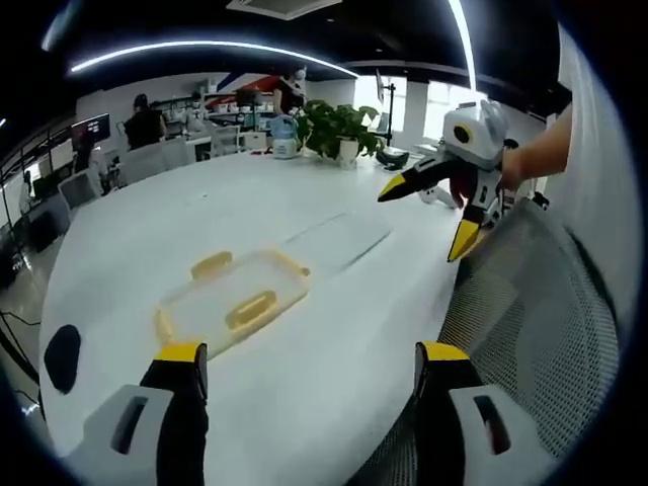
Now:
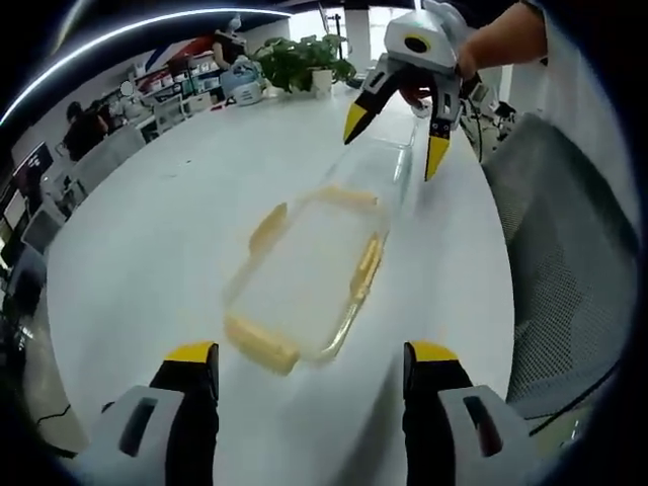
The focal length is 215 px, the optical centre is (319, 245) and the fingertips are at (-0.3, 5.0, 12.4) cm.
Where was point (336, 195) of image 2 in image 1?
[279, 258]
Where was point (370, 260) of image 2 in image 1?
[253, 309]
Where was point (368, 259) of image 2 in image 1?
[249, 308]
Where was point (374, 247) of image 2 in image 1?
[261, 301]
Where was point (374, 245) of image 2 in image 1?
[261, 300]
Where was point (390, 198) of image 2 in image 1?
[324, 272]
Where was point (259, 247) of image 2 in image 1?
[201, 277]
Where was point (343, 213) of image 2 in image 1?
[276, 274]
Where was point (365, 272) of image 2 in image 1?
[245, 317]
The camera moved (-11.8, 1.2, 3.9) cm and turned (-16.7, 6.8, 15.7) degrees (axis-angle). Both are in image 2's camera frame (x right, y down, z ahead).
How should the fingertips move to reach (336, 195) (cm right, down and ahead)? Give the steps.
Match in image 1: (279, 258)
Lens distortion: small
With the camera's turn undone = (279, 258) rotated by (16.7, -6.8, -15.7) degrees = (248, 209)
Disparity in x = 248 - 336 = -88 px
Pixels from centre = 248 - 319 = -71 px
Depth = (focal length * move right - pixels from centre * move ahead) / disparity = (215 * (-11.8) - (-71) * 3.9) / (-88) = (-2537 - (-276.9)) / (-88) = -2260.1 / (-88) = 25.7 cm
Right of the camera = (x - centre x) * depth / focal length = (336 - 319) * 25.7 / 215 = 2.0 cm
Down from the camera = (y - centre y) * depth / focal length = (195 - 245) * 25.7 / 215 = -6.0 cm
Offset = (right, down, depth) - fingertips = (2.0, -6.0, 25.7) - (-0.3, 5.0, 12.4) = (2.3, -11.0, 13.3) cm
Between the fingers? no
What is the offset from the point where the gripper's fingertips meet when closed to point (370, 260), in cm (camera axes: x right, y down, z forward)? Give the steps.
Match in image 1: (253, 309)
Lens distortion: small
With the camera's turn undone = (253, 309) rotated by (16.7, -6.8, -15.7) degrees = (240, 265)
Disparity in x = 240 - 370 = -130 px
Pixels from centre = 240 - 319 = -79 px
Depth = (focal length * move right - pixels from centre * move ahead) / disparity = (215 * (-11.8) - (-79) * 3.9) / (-130) = (-2537 - (-308.1)) / (-130) = -2228.9 / (-130) = 17.1 cm
Right of the camera = (x - centre x) * depth / focal length = (370 - 319) * 17.1 / 215 = 4.1 cm
Down from the camera = (y - centre y) * depth / focal length = (260 - 245) * 17.1 / 215 = 1.2 cm
Offset = (right, down, depth) - fingertips = (4.1, 1.2, 17.1) - (-0.3, 5.0, 12.4) = (4.4, -3.8, 4.7) cm
Between the fingers? no
